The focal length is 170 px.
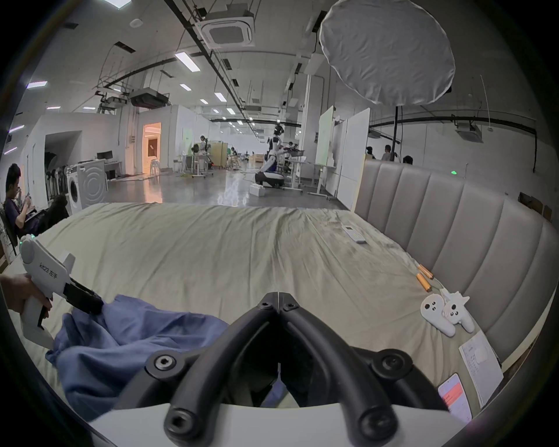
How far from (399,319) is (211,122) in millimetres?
8171

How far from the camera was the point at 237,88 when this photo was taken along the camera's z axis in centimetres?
573.8

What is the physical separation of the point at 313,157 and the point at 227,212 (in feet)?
17.38

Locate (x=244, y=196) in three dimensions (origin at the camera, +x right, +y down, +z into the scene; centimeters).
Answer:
(-65.9, -51.5, 307.7)

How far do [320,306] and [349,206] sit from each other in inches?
103.62

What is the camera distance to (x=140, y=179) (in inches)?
168.95

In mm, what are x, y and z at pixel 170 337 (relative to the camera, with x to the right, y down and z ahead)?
(-188, 195, 199)

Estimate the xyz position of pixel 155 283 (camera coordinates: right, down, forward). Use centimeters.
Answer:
(-29.6, 14.0, 30.4)

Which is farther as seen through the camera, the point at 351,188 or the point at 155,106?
the point at 155,106

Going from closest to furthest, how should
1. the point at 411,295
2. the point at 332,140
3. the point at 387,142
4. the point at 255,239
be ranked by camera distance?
the point at 411,295 < the point at 255,239 < the point at 332,140 < the point at 387,142

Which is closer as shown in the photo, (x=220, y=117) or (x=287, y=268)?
(x=287, y=268)

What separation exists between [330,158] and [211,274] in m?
3.65

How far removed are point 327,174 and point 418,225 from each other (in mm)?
3807

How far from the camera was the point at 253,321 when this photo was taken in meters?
0.08

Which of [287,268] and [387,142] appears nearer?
[287,268]

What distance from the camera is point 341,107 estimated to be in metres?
5.22

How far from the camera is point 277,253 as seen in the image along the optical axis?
19.58 inches

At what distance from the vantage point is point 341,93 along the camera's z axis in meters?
4.94

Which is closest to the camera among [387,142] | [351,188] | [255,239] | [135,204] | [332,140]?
[255,239]

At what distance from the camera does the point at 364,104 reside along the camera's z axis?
17.012 feet

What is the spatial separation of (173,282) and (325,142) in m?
3.97

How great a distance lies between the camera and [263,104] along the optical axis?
20.472 feet

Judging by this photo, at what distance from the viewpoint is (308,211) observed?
909 millimetres
